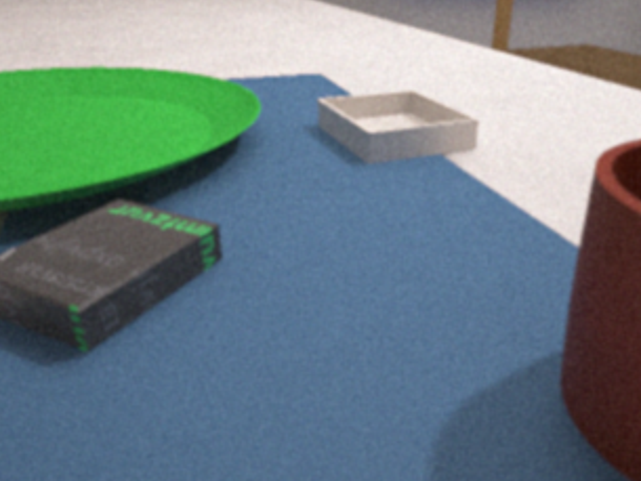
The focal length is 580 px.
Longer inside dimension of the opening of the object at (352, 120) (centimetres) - 7 centimeters
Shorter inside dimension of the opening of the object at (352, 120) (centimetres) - 6 centimeters
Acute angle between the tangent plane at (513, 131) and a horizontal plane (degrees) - 0 deg
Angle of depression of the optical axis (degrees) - 27 deg
